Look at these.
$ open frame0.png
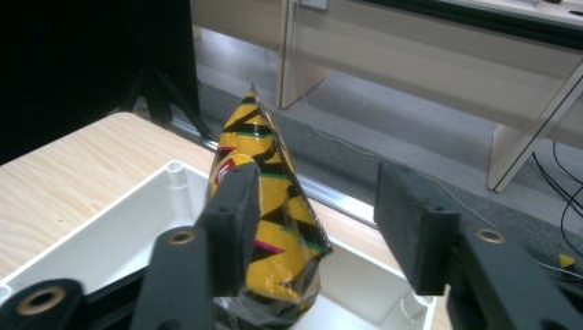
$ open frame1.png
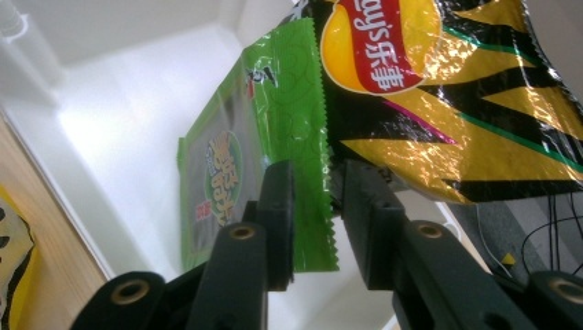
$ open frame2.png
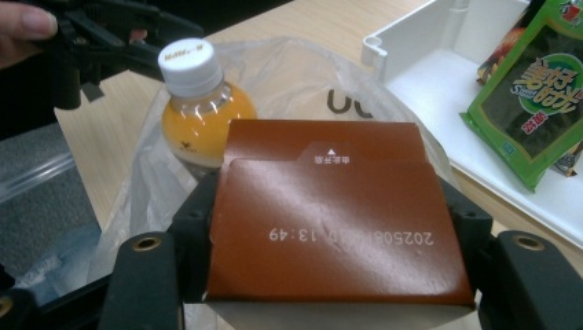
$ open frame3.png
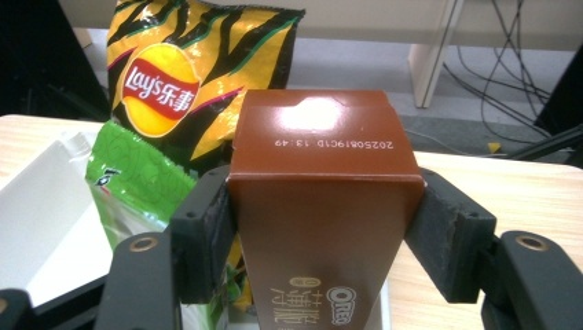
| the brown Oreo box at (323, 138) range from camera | 0.08 m |
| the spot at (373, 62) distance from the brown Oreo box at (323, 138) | 2.03 m |
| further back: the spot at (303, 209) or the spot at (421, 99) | The spot at (421, 99) |
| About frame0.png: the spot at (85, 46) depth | 1.12 m |
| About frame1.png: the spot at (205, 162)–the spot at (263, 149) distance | 0.08 m |
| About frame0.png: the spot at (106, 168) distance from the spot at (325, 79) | 1.91 m |
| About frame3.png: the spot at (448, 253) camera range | 0.07 m |
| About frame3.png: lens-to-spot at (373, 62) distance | 1.92 m |
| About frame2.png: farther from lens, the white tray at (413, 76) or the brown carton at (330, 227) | The white tray |
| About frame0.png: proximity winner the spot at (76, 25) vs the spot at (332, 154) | The spot at (76, 25) |
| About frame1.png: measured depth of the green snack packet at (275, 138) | 0.13 m |
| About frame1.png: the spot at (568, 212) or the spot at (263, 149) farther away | The spot at (568, 212) |
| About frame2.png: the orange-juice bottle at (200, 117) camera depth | 0.17 m |
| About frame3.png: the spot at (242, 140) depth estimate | 0.08 m |
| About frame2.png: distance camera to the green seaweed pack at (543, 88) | 0.26 m |
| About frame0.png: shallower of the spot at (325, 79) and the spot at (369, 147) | The spot at (369, 147) |
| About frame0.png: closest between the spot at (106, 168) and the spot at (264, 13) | The spot at (106, 168) |
